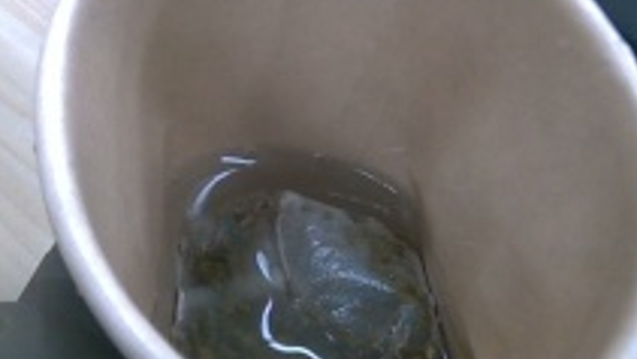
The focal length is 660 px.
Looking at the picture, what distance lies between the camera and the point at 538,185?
0.288ft

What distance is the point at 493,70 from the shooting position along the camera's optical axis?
9.1 centimetres

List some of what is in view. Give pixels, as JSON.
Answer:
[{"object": "paper cup", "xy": [360, 173]}]

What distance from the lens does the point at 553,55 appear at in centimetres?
8.3

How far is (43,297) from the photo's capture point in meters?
0.069

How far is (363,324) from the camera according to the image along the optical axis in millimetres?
115

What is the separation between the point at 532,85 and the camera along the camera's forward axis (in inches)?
3.41

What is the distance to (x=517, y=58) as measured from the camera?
8.8cm

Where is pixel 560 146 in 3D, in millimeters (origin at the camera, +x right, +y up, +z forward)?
(29, 4, 84)

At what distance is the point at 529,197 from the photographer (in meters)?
0.090
